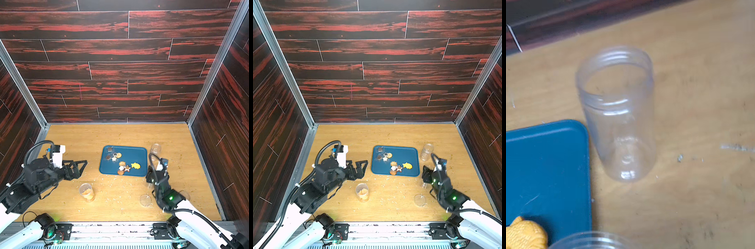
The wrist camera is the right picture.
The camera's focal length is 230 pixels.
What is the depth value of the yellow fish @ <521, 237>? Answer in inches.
8.1 in
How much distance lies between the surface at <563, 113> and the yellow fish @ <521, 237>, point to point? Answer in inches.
7.2 in
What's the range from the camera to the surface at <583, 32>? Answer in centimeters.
49.5 cm
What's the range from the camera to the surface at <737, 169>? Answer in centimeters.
26.3 cm
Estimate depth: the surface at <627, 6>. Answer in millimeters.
518 mm
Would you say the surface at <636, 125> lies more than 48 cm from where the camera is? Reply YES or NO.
NO
